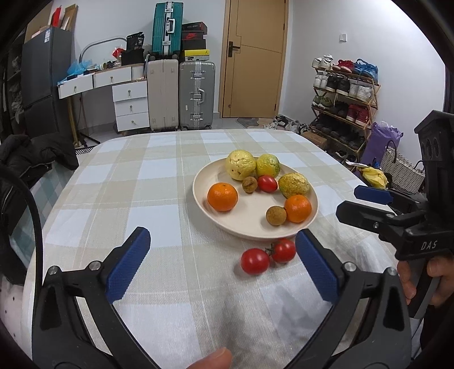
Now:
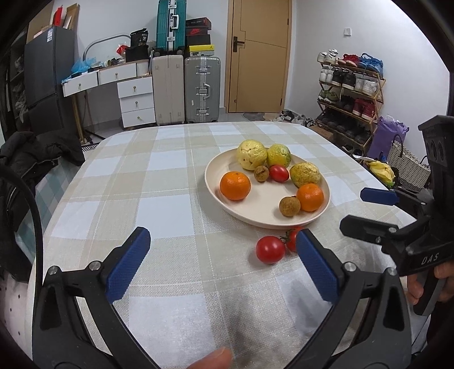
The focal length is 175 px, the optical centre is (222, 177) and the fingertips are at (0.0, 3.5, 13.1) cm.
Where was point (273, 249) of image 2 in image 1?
[257, 262]
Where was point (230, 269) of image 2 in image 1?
[216, 280]
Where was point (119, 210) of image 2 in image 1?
[110, 218]
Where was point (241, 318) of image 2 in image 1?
[226, 326]
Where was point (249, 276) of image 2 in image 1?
[234, 286]
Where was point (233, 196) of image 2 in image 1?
[220, 207]
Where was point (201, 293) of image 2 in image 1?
[187, 302]
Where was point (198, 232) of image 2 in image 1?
[185, 243]
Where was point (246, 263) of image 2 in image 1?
[231, 274]
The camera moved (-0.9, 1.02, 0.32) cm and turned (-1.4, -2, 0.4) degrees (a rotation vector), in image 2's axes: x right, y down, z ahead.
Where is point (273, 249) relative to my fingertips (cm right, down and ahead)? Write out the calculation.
In image 1: (257, 262)
Lens distortion: too large to triangulate
Depth by eye ≈ 16.0 cm
Right of the camera ≈ 5.2 cm
Down from the camera ≈ 7.4 cm
From the fingertips = (right, down, depth) - fingertips = (5.2, 7.4, 16.0) - (0.0, 3.5, 13.1) = (5.2, 3.9, 2.9) cm
If I closed now, would that point be between the fingertips? no
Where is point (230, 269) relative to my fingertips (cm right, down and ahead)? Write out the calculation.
In image 1: (216, 280)
Lens distortion: too large to triangulate
Depth by eye ≈ 16.8 cm
Right of the camera ≈ 0.9 cm
Down from the camera ≈ 10.0 cm
From the fingertips = (right, down, depth) - fingertips = (0.9, 10.0, 16.8) - (0.0, 3.5, 13.1) = (0.9, 6.5, 3.7) cm
If I closed now, would that point be between the fingertips? no
